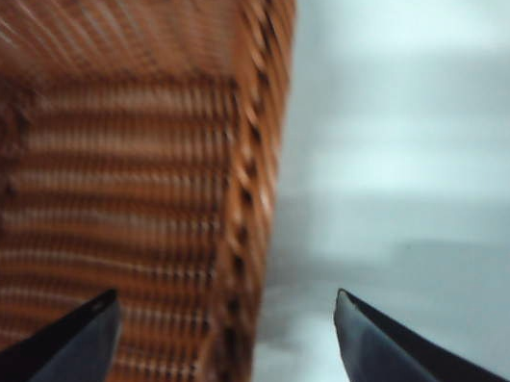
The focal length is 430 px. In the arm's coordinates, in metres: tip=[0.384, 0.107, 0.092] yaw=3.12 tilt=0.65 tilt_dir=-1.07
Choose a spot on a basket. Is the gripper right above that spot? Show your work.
Basket: at (97, 126)
Spot straight below the gripper: (246, 300)
Error right in the image ≈ -0.094 m
Error up in the image ≈ 0.089 m
Image right, in the arm's axes = (cos(yaw), sin(yaw)) = (cos(3.12), sin(3.12)) = (-1.000, 0.022)
Image up, in the arm's axes = (-sin(yaw), cos(yaw)) = (-0.022, -1.000)
Move = error right * image right + error up * image up = -0.094 * (-1.000, 0.022) + 0.089 * (-0.022, -1.000) = (0.092, -0.091) m
Goal = tip + move = (0.384, 0.107) + (0.092, -0.091) = (0.476, 0.016) m
Length of the move = sqrt(0.092^2 + (-0.091)^2) = 0.129 m
Lined up (within 0.02 m)? 0.129 >= 0.02, so no
